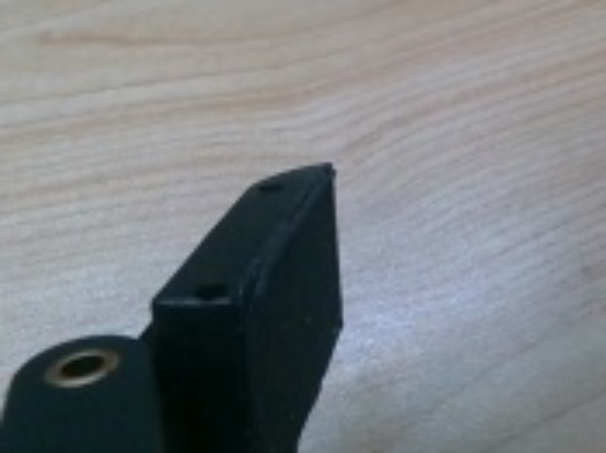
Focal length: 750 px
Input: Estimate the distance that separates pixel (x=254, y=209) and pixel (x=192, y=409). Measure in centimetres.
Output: 2.4 centimetres
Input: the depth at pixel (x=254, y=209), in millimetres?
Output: 89 millimetres
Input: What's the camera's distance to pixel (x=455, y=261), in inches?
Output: 5.2 inches
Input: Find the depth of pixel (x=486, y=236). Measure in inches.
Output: 5.3 inches
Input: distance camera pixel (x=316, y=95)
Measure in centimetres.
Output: 15.5 centimetres
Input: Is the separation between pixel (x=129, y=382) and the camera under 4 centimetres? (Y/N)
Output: N
